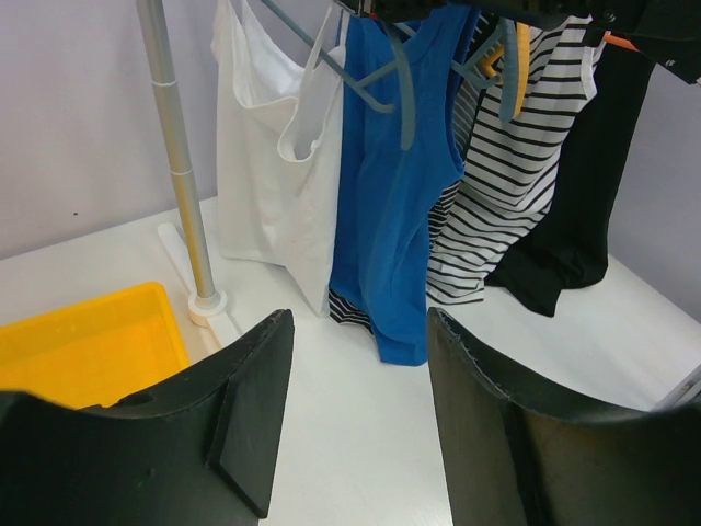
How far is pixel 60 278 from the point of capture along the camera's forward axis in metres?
0.650

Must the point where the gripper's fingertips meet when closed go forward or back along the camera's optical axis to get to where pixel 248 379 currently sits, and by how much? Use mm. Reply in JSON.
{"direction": "back", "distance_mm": 58}

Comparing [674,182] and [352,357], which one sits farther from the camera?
[674,182]

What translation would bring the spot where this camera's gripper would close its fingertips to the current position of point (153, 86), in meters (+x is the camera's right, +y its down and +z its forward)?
(-0.181, -0.177, 0.228)

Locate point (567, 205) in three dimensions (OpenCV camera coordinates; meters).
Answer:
(0.334, -0.092, 0.672)

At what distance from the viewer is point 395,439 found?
542 millimetres

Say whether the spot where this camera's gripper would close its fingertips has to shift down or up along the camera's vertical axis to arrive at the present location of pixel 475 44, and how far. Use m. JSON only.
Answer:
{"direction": "up", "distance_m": 0.225}

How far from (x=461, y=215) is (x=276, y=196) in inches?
11.30

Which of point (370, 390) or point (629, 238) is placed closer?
point (370, 390)

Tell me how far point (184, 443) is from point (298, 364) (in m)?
0.553

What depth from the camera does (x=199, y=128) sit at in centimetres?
71.0

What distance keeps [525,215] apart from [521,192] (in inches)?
2.28

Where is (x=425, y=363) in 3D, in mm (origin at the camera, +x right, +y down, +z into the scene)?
(100, 144, 619)

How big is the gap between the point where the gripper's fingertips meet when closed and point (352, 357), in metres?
0.479

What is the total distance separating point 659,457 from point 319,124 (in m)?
0.460

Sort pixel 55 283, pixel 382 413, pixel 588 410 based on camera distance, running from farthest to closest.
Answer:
pixel 55 283, pixel 382 413, pixel 588 410

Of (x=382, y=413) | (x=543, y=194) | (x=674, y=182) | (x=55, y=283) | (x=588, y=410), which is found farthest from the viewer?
(x=674, y=182)

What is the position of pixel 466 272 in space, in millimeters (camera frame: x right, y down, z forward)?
(175, 14, 681)

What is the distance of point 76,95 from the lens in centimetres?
57.6

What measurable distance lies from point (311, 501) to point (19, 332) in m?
0.417

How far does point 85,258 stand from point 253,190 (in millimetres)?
315

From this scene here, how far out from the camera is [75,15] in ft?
1.699

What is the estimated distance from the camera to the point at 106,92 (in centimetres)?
59.4

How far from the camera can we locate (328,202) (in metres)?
0.491

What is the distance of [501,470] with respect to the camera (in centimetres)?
7.1

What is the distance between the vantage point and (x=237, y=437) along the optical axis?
0.084 metres

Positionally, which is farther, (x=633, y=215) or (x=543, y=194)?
(x=633, y=215)
